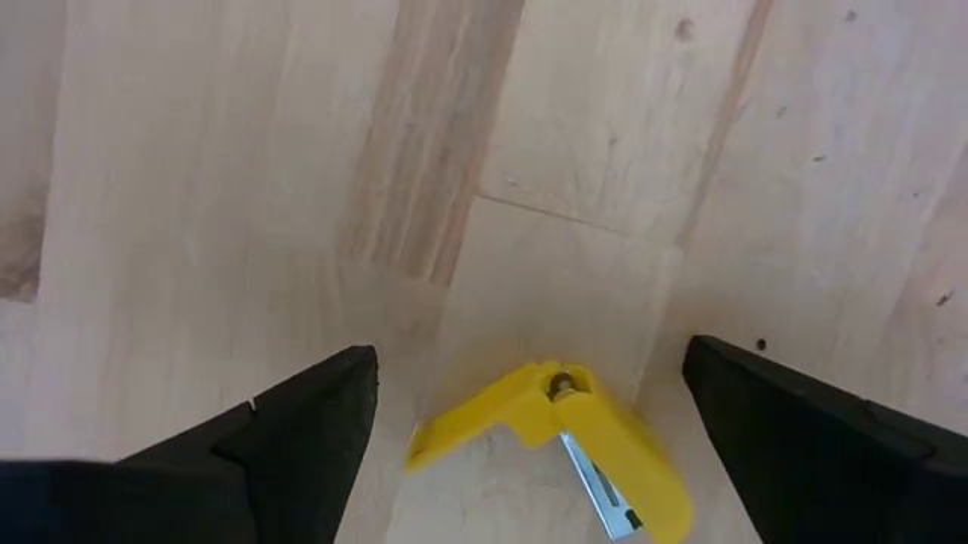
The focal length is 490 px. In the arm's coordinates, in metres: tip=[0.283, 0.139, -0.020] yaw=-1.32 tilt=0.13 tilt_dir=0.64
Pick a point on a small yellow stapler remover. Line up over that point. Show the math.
Small yellow stapler remover: pixel (549, 401)
Spot straight below the gripper: (532, 359)
Error right in the picture ~ 0.003 m
Error up in the picture ~ 0.002 m
Picture right, in the arm's axes = (cos(yaw), sin(yaw)) = (cos(-1.32), sin(-1.32)) = (0.248, -0.969)
Picture up, in the arm's axes = (-sin(yaw), cos(yaw)) = (0.969, 0.248)
Move = error right * picture right + error up * picture up = 0.003 * (0.248, -0.969) + 0.002 * (0.969, 0.248) = (0.003, -0.002) m
New position = tip + move = (0.283, 0.139) + (0.003, -0.002) = (0.286, 0.137) m
Distance to move = sqrt(0.003**2 + (-0.002)**2) = 0.004 m
Lined up before the move (within 0.02 m)? 0.004 < 0.02, so yes
